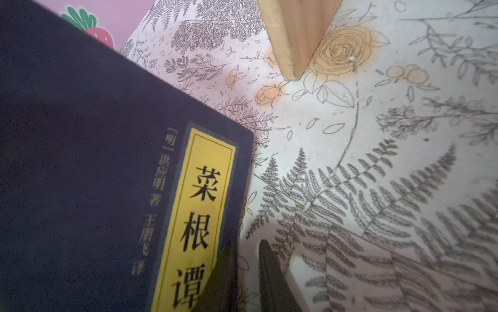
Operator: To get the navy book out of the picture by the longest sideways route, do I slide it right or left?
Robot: Right
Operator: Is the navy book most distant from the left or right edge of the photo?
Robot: Right
